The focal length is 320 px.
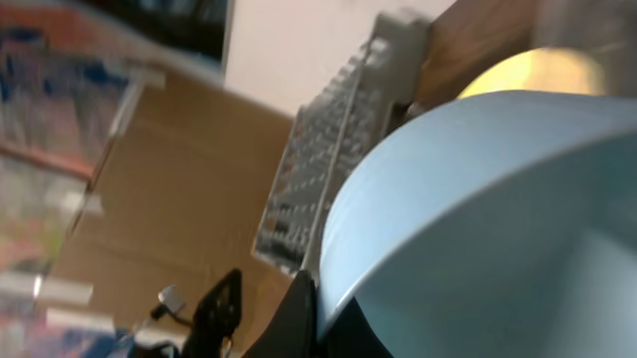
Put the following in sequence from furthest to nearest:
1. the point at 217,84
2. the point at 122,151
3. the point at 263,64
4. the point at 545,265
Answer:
the point at 217,84 > the point at 122,151 > the point at 263,64 > the point at 545,265

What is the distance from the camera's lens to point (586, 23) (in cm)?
27.6

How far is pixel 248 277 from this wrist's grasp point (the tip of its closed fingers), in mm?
1048

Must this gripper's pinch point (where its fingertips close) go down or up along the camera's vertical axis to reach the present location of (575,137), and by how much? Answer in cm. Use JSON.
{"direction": "up", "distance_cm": 4.2}

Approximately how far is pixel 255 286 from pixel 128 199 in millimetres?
489

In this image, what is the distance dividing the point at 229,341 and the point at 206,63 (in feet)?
3.01

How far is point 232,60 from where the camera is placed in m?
0.97

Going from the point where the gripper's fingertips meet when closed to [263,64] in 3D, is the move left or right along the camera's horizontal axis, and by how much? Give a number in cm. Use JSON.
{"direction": "left", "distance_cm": 14.8}

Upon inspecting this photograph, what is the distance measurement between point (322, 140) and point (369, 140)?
10.19 inches

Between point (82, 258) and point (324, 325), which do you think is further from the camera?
point (82, 258)

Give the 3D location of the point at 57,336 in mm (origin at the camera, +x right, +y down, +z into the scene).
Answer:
(-738, 455, 914)

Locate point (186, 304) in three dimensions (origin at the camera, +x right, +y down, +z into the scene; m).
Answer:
(-0.211, 0.209, 0.527)

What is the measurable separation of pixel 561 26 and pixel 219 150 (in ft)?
3.19

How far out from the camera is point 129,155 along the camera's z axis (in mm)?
1018

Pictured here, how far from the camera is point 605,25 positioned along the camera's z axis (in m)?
0.26

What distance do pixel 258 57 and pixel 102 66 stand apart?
53.9 cm

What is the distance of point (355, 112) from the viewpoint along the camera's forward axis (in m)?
0.52

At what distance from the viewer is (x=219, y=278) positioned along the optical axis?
1050 millimetres

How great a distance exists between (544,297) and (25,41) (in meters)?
1.36

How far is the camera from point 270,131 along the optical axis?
115.6 centimetres

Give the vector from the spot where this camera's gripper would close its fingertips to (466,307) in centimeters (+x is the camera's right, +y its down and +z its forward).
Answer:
(6.9, 2.5, 5.2)

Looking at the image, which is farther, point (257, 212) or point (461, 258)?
point (257, 212)

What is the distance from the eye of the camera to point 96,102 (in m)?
1.01

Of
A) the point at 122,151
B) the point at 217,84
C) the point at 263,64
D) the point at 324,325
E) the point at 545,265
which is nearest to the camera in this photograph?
the point at 324,325

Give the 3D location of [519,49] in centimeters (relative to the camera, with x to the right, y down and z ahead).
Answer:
(21.4, -13.5, 33.7)

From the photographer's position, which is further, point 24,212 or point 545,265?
point 24,212

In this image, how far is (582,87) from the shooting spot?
0.820 feet
